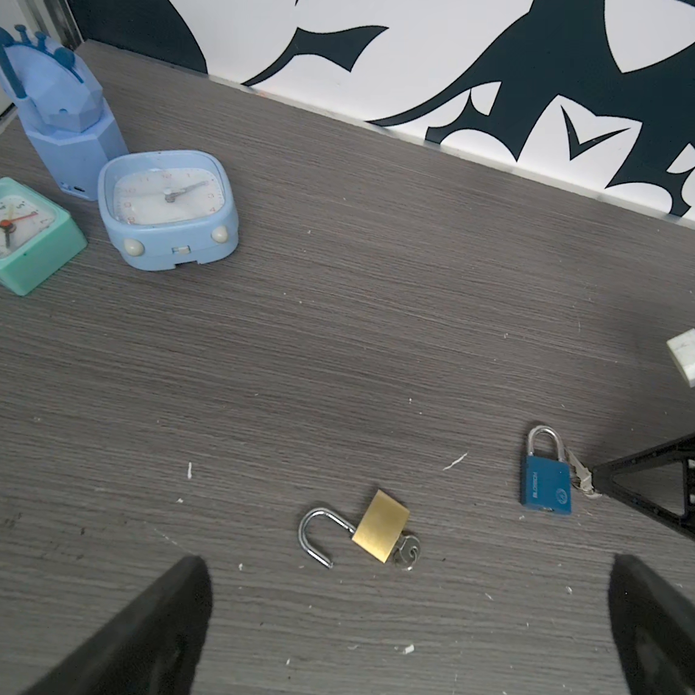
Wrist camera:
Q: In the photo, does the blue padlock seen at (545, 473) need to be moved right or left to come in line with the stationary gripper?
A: Left
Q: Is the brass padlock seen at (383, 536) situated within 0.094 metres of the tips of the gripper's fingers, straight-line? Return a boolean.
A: False
